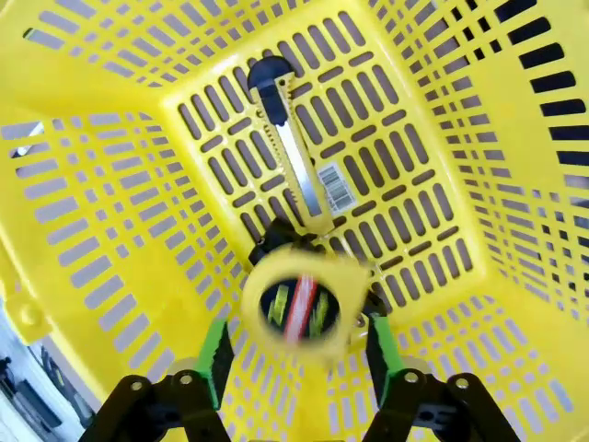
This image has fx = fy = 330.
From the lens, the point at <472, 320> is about 0.245 metres away.
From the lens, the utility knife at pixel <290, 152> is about 0.254 metres away.
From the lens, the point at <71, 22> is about 0.117 metres away.
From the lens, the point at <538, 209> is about 0.163 metres away.
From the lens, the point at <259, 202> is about 0.271 metres away.
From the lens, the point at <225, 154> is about 0.267 metres away.
